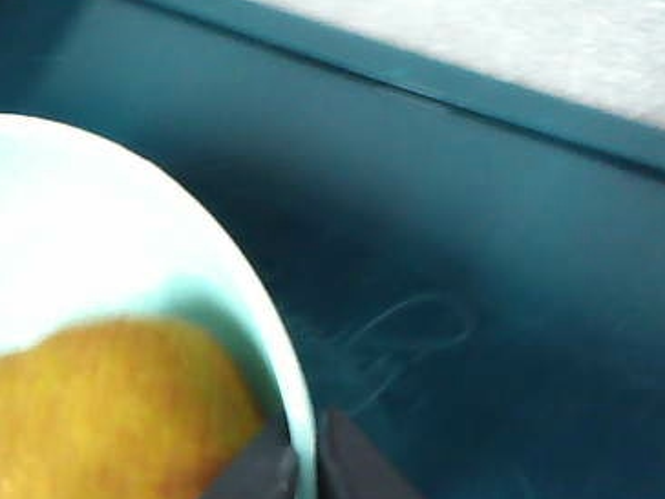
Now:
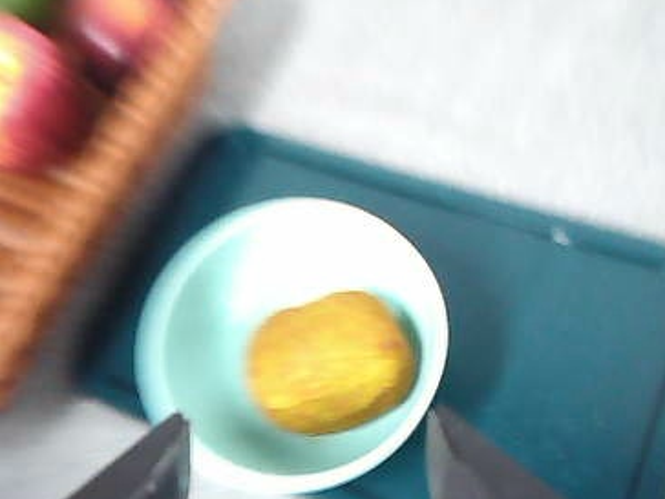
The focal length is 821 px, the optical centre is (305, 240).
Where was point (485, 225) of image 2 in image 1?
[474, 131]
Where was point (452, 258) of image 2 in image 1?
[412, 194]
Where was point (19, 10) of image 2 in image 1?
out of view
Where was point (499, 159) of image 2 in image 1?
[502, 3]
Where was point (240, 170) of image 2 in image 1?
[32, 14]
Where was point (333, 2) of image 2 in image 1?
out of view
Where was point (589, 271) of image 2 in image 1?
out of view
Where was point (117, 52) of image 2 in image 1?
out of view
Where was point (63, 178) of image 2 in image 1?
out of view
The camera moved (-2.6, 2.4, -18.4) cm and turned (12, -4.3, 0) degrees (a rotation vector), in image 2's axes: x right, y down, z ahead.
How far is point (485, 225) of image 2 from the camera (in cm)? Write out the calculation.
Match in image 1: (474, 131)
Lens distortion: small
With the camera's turn undone = (474, 131) rotated by (-12, 4.3, 0) degrees = (538, 303)
Disparity in y = 303 - 225 = 78 px
Pixels from centre = 303 - 240 = 63 px
Depth = (focal length · move down - pixels from centre · move ahead) / disparity = (821 · 2.4 - 63 · (-18.4)) / 78 = (1970.4 - (-1159.2)) / 78 = 3129.6 / 78 = 40.1 cm
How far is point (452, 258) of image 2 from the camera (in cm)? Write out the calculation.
Match in image 1: (412, 194)
Lens distortion: small
With the camera's turn undone = (412, 194) rotated by (-12, 4.3, 0) degrees = (477, 368)
Disparity in y = 368 - 258 = 110 px
Pixels from centre = 368 - 240 = 128 px
Depth = (focal length · move down - pixels from centre · move ahead) / disparity = (821 · 2.4 - 128 · (-18.4)) / 110 = (1970.4 - (-2355.2)) / 110 = 4325.6 / 110 = 39.3 cm
